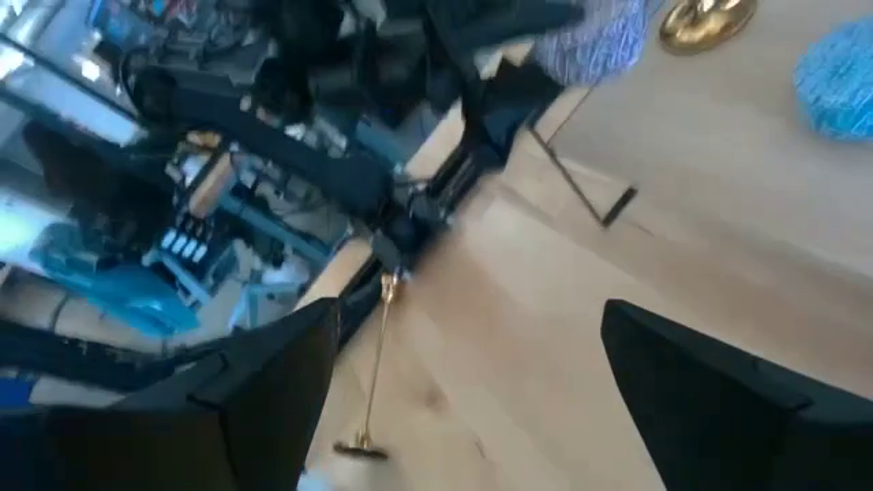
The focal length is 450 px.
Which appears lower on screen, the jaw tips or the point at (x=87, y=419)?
the point at (x=87, y=419)
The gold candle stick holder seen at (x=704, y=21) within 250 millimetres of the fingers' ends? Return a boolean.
false
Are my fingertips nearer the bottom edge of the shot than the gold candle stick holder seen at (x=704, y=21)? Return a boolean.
true
